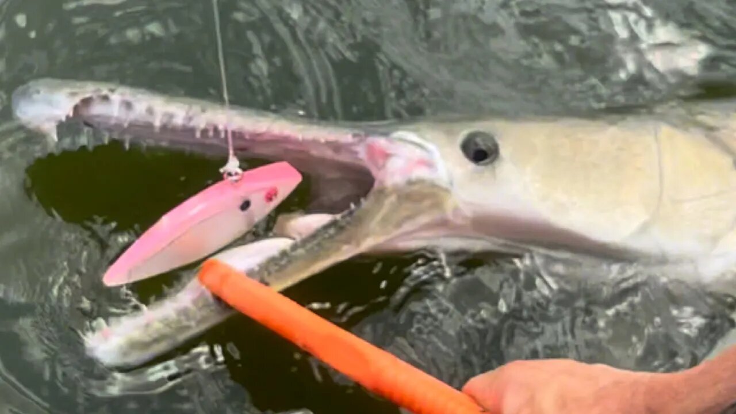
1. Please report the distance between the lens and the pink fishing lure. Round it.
It's 1.07 metres away.
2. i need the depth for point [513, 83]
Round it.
1.31 metres or so.
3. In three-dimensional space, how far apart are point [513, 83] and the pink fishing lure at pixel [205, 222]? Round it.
Just about 0.34 metres.
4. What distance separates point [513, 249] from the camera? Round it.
Roughly 1.11 metres.
